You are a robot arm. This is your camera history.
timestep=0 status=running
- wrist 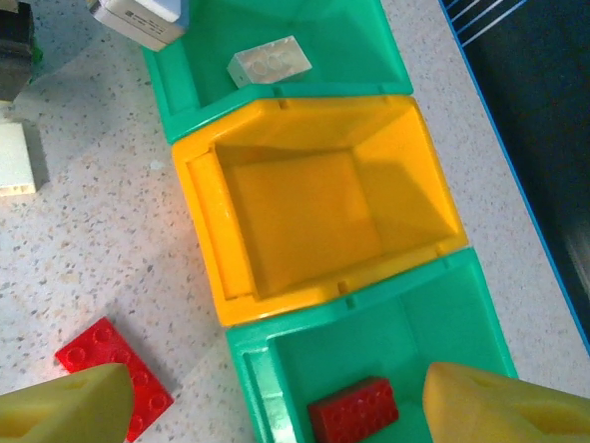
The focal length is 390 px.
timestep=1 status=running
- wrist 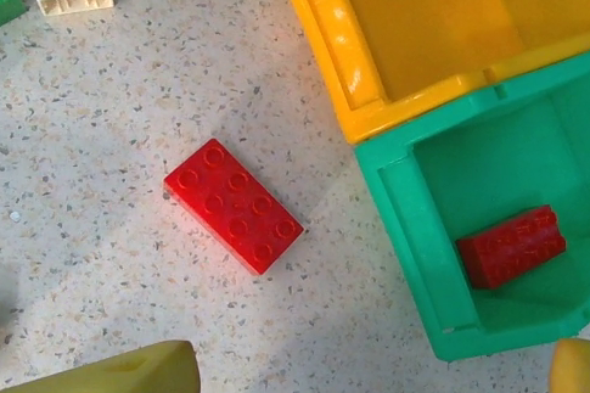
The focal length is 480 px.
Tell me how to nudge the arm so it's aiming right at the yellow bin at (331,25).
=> Shift 0.020 m left and 0.039 m up.
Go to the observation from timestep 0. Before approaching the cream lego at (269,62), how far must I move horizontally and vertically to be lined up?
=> Just 0.005 m left and 0.060 m up.
